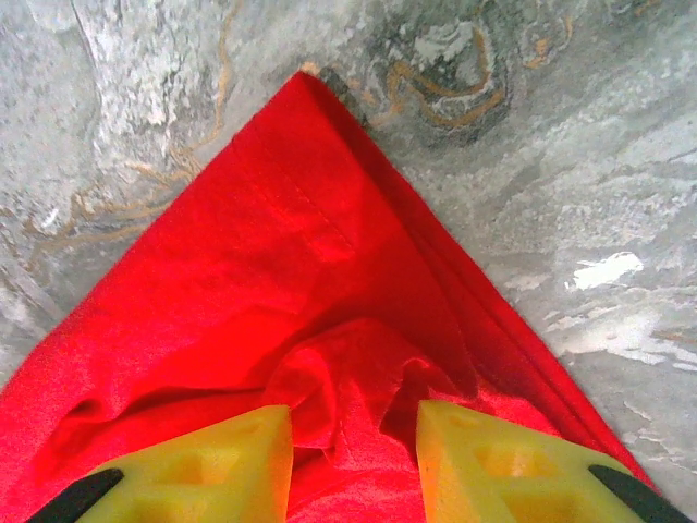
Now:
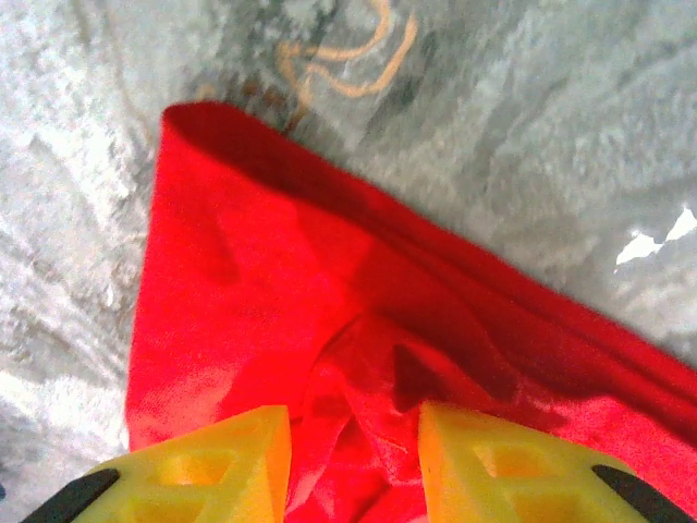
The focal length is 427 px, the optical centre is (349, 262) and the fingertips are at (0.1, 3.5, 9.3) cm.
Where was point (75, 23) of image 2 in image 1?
out of view
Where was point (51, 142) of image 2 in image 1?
[96, 40]
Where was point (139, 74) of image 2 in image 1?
[251, 28]
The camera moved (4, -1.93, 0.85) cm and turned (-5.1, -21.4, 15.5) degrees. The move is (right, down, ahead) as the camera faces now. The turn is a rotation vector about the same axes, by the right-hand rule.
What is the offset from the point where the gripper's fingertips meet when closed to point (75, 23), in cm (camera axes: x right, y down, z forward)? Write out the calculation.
Match in image 1: out of view, so can't triangulate
Depth by eye ≈ 8.1 cm
Right of the camera = (x − centre x) × depth / focal length = (75 − 349) × 8.1 / 427 = -5.2 cm
Down from the camera = (y − centre y) × depth / focal length = (23 − 262) × 8.1 / 427 = -4.5 cm
From the fingertips = (right, down, depth) − fingertips = (-5.2, -4.5, 8.1) − (0.1, 3.5, 9.3) = (-5.3, -8.0, -1.2) cm
Between the fingers? no
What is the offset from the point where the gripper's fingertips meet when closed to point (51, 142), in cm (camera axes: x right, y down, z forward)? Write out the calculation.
Match in image 1: (96, 40)
Lens distortion: small
With the camera's turn undone = (96, 40) rotated by (5.1, 21.4, -15.5) degrees = (225, 77)
Disparity in x = 225 − 51 = 174 px
Pixels from centre = 225 − 349 = -124 px
Depth = (focal length × move right − pixels from centre × move ahead) / disparity = (427 × 4 − (-124) × 0.85) / 174 = (1708 − (-105.4)) / 174 = 1813.4 / 174 = 10.4 cm
Right of the camera = (x − centre x) × depth / focal length = (51 − 349) × 10.4 / 427 = -7.3 cm
Down from the camera = (y − centre y) × depth / focal length = (142 − 262) × 10.4 / 427 = -2.9 cm
From the fingertips = (right, down, depth) − fingertips = (-7.3, -2.9, 10.4) − (0.1, 3.5, 9.3) = (-7.4, -6.4, 1.1) cm
Between the fingers? no
